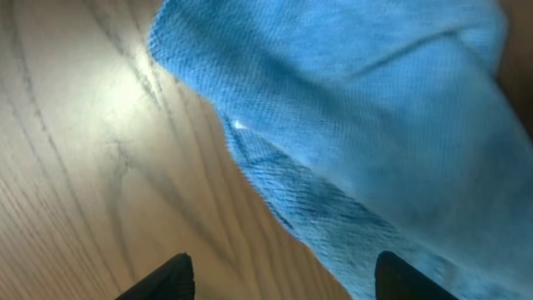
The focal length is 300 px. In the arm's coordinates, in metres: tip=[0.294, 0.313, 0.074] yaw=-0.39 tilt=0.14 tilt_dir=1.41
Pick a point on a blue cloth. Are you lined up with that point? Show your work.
Blue cloth: pixel (385, 154)
Going straight down, the gripper lands at: (285, 190)
Error right in the image ≈ 0.050 m
Error up in the image ≈ 0.023 m
Image right, in the arm's axes = (cos(yaw), sin(yaw)) = (cos(-0.39), sin(-0.39)) = (0.925, -0.380)
Image up, in the arm's axes = (-sin(yaw), cos(yaw)) = (0.380, 0.925)
Move = error right × image right + error up × image up = 0.050 × (0.925, -0.380) + 0.023 × (0.380, 0.925) = (0.055, 0.002) m
Goal = tip + move = (0.294, 0.313) + (0.055, 0.002) = (0.349, 0.315) m
Length of the move = √(0.055² + 0.002²) = 0.055 m
Lined up (within 0.02 m)? 0.055 ≥ 0.02, so no
